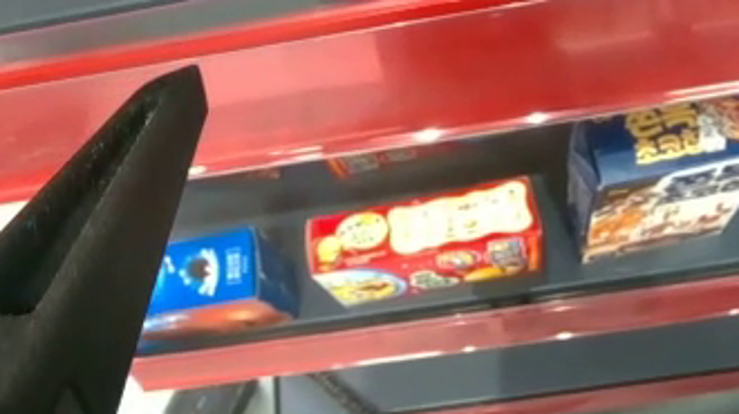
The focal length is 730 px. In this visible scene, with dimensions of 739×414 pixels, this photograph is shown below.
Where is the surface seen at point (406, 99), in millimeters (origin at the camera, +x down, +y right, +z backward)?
(-26, 9, -171)

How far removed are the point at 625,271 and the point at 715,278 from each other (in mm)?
63

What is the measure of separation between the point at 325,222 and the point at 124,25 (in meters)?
0.308

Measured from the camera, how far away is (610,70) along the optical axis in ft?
0.537

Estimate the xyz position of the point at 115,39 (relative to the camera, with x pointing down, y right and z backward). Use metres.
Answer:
(-0.038, -0.057, -0.167)

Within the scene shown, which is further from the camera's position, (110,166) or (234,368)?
(234,368)

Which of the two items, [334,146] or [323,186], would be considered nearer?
[334,146]

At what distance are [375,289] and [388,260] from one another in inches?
1.70

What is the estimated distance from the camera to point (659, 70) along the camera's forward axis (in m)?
0.163

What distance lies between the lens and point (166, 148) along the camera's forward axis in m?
0.112

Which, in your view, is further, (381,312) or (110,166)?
(381,312)

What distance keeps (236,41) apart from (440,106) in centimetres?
4.9

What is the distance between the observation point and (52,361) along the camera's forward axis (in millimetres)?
82

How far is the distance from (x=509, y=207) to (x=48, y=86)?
0.318 m

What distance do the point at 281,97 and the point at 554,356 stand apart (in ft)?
2.385

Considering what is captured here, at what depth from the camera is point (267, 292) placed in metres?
0.479

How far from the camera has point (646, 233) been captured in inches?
18.20

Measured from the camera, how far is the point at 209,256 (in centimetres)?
47.5

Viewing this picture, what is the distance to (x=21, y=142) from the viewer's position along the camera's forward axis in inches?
7.23

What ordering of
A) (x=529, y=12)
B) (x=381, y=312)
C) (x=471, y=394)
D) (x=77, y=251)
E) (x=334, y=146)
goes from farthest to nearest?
1. (x=471, y=394)
2. (x=381, y=312)
3. (x=334, y=146)
4. (x=529, y=12)
5. (x=77, y=251)

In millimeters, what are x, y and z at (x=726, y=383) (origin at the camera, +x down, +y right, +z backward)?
(199, 403, -808)

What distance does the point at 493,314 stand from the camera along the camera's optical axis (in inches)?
20.26

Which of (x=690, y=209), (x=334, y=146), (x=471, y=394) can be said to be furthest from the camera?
(x=471, y=394)
